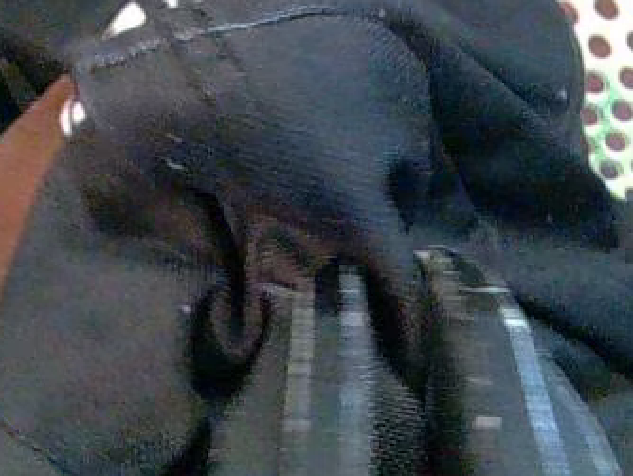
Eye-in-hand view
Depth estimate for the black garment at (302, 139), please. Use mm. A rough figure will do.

88 mm

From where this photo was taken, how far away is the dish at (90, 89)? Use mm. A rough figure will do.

Not visible

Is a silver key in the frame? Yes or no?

No

